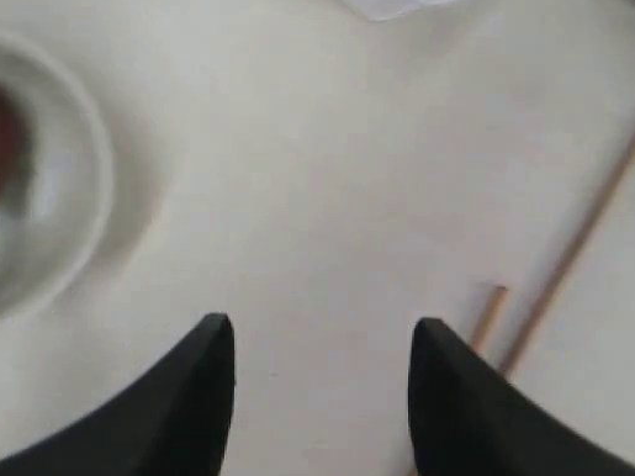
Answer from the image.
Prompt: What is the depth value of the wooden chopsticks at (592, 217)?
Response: 0.336 m

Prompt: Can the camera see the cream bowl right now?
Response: Yes

